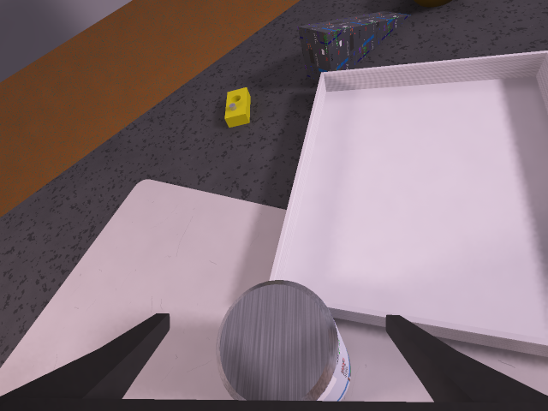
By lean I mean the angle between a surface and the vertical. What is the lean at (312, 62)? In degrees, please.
0
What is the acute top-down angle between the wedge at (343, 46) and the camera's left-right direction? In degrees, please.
44
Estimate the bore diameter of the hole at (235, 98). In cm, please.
1.6
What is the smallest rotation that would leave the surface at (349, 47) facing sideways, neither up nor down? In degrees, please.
0
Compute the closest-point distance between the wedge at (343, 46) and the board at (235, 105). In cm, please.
9.5
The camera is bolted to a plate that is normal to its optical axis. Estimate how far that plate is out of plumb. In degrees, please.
53
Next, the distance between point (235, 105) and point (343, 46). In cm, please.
17.3
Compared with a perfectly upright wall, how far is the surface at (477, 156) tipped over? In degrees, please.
90
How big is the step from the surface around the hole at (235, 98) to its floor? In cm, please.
0.7
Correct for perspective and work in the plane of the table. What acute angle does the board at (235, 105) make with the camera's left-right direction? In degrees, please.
89
